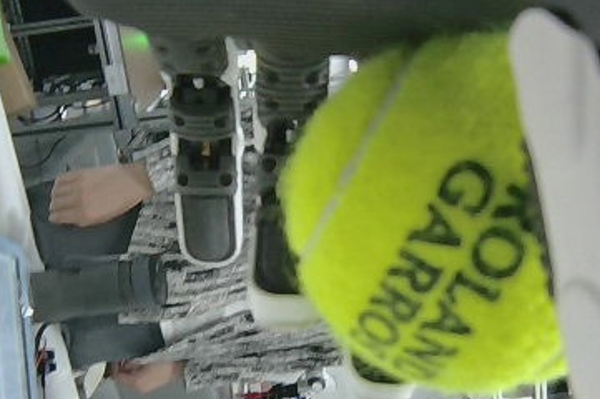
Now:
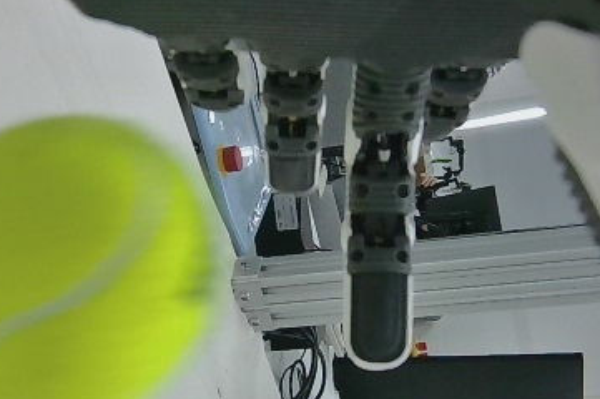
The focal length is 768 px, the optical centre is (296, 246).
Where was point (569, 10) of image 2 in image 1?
on the gripper
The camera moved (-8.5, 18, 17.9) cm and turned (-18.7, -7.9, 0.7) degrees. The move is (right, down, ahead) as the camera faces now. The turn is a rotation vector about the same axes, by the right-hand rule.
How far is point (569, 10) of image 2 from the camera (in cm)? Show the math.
Match in image 1: it moves with the camera, so can't triangulate
Depth ≈ 7.2 cm
